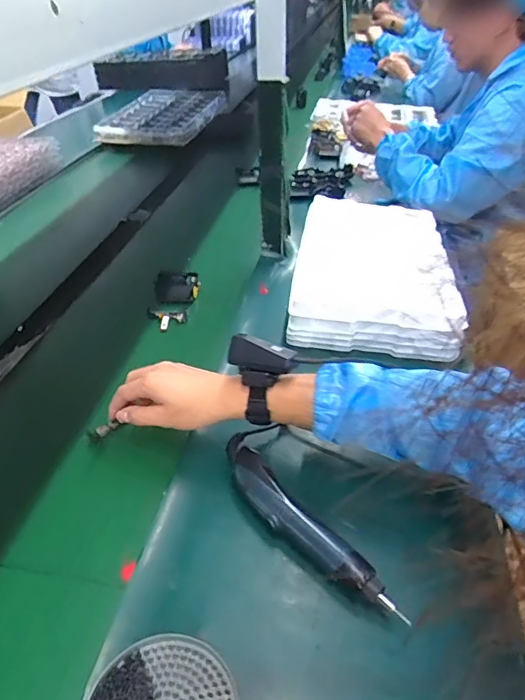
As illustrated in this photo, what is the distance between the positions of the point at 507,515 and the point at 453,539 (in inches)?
2.83

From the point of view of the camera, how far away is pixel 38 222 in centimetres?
124.6

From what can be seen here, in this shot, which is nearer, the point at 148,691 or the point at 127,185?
the point at 148,691

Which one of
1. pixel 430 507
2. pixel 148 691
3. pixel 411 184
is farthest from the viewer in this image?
pixel 411 184

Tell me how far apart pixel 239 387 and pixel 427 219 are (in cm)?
68.0

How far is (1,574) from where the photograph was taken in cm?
48.3

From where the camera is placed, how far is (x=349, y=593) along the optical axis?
0.46 metres

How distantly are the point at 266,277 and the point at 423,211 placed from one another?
0.38 metres

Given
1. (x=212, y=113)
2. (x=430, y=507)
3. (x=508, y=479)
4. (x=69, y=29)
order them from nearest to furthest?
1. (x=69, y=29)
2. (x=508, y=479)
3. (x=430, y=507)
4. (x=212, y=113)

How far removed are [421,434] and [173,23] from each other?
1.390 ft

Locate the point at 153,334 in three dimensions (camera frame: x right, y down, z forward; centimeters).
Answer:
(-17.1, -2.5, 77.8)

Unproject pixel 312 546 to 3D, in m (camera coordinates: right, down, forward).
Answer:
(0.047, 0.188, 0.474)

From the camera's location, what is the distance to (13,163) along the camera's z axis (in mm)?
1221

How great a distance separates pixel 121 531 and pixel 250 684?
21.2 cm

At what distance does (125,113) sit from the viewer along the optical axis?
1.61m

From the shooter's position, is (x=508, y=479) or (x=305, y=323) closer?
(x=508, y=479)

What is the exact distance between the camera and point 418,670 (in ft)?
1.34

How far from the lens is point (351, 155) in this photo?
1.41 metres

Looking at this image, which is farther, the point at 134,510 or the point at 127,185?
the point at 127,185

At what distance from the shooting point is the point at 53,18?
265 mm

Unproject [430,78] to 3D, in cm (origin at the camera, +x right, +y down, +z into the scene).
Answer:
(59.4, -96.0, 175.2)

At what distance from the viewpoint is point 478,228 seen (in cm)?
116.1

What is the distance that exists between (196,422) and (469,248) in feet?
3.05
